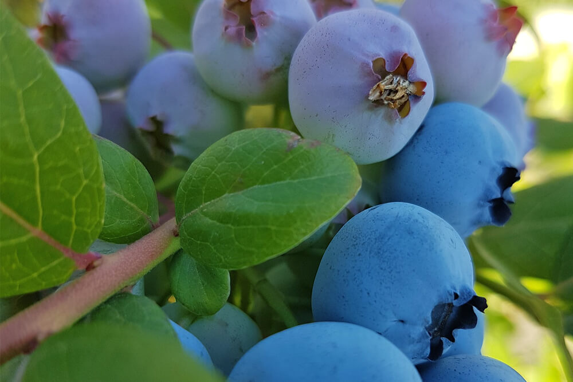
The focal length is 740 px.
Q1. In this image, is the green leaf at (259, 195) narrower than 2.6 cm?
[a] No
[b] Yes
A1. b

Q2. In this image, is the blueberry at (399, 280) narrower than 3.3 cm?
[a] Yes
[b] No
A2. a

